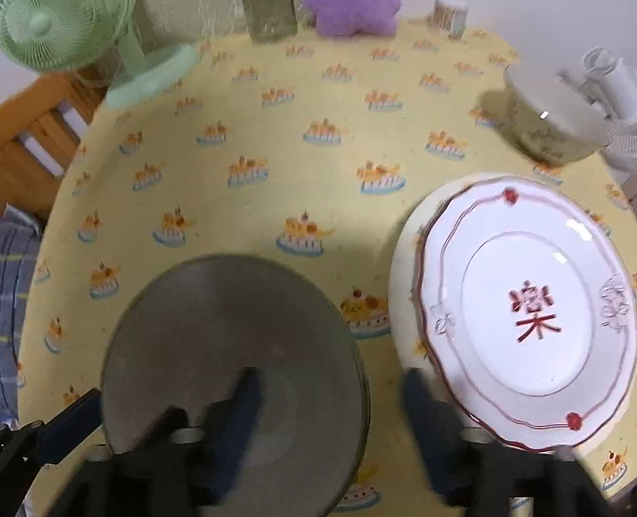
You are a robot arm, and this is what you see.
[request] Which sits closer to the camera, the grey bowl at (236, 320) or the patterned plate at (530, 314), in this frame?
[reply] The grey bowl is nearer.
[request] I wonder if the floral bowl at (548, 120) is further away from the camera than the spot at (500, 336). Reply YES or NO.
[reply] YES
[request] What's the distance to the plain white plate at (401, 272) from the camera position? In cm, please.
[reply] The camera is 17.1 cm from the plain white plate at (401, 272).
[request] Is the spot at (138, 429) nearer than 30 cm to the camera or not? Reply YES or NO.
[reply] YES
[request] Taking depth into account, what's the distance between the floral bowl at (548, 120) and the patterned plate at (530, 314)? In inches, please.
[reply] Roughly 6.6 in in a straight line.
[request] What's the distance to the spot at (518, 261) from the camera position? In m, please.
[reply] I'd say 0.184 m.
